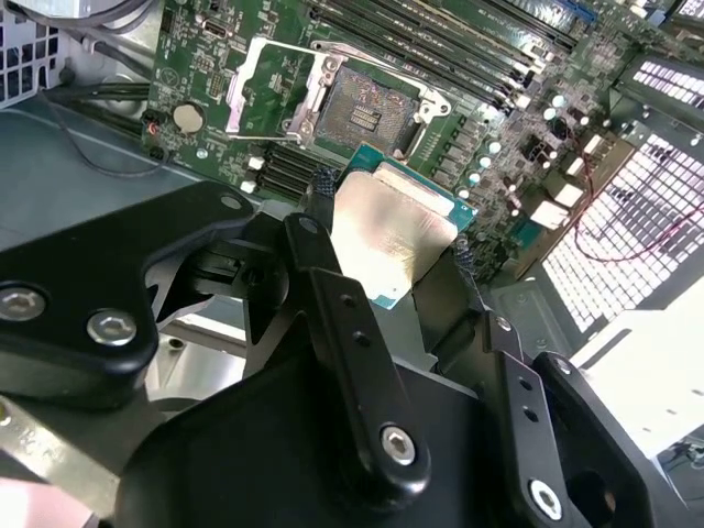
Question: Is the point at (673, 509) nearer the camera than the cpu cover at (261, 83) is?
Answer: Yes.

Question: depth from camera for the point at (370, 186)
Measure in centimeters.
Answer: 14.1 centimeters.

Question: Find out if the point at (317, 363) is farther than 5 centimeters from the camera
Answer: Yes.

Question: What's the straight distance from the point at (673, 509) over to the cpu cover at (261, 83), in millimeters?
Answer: 296 millimeters.

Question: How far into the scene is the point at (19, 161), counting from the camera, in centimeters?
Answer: 26.1 centimeters.

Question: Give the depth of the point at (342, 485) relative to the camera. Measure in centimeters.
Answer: 6.1 centimeters.

